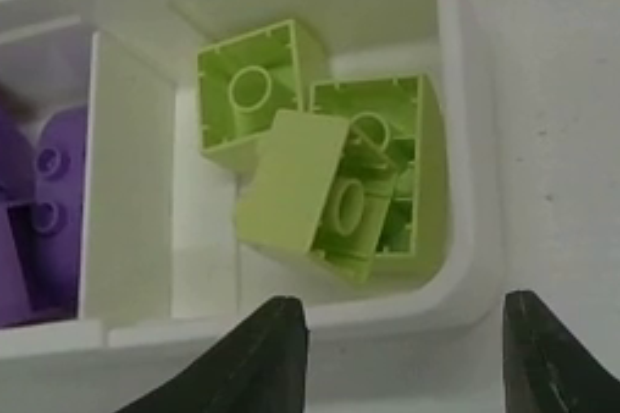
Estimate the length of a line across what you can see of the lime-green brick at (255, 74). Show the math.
Real size ≈ 4.1 cm
Edges: (200, 141), (299, 23)
Size in pixels = sqrt((299 - 200)^2 + (141 - 23)^2) = 154 px
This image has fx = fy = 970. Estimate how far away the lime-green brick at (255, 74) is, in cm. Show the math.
Distance = focal length * real size / size in pixels = 970 * 4.1 / 154 = 25.8 cm
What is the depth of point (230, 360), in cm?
11.3
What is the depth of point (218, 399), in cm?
10.0
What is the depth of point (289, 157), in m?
0.212
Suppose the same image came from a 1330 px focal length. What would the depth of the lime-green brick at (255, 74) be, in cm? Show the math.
Distance = focal length * real size / size in pixels = 1330 * 4.1 / 154 = 35.4 cm
